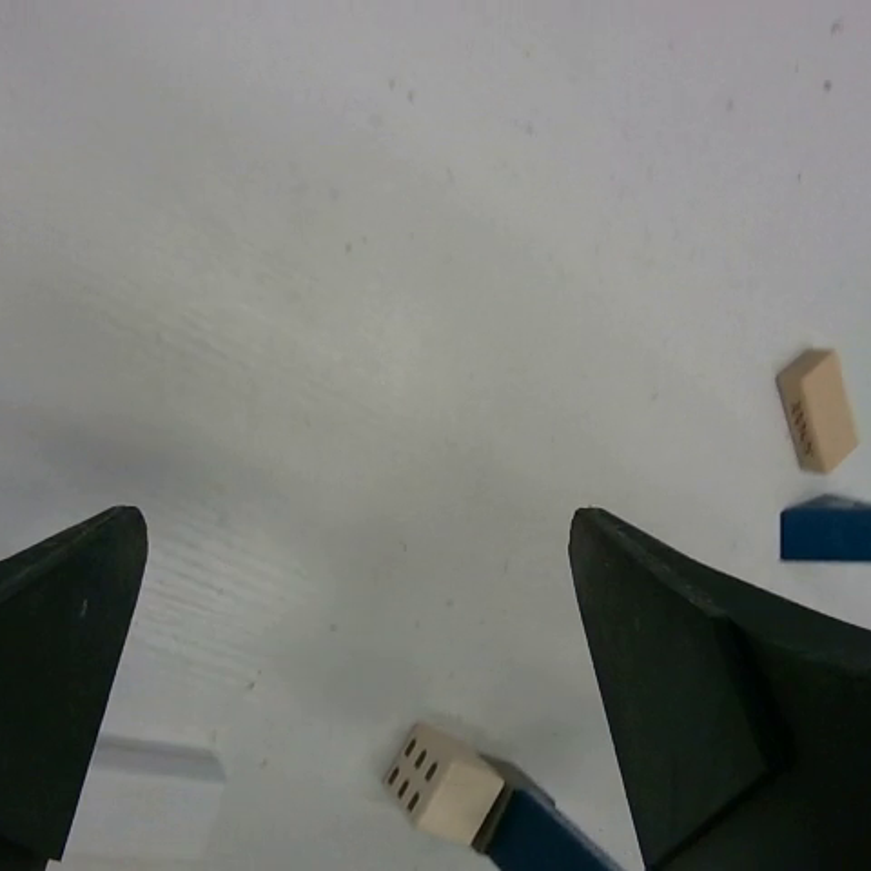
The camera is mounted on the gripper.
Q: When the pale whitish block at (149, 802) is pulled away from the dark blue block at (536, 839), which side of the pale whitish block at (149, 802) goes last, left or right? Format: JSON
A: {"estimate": "right"}
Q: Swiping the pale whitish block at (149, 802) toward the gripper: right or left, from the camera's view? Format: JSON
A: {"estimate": "right"}
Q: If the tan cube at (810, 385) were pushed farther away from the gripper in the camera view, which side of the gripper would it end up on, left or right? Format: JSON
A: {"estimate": "right"}
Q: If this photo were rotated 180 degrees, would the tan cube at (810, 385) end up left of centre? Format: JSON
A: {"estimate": "yes"}
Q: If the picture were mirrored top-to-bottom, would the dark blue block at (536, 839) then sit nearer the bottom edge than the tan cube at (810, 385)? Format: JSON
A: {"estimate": "no"}
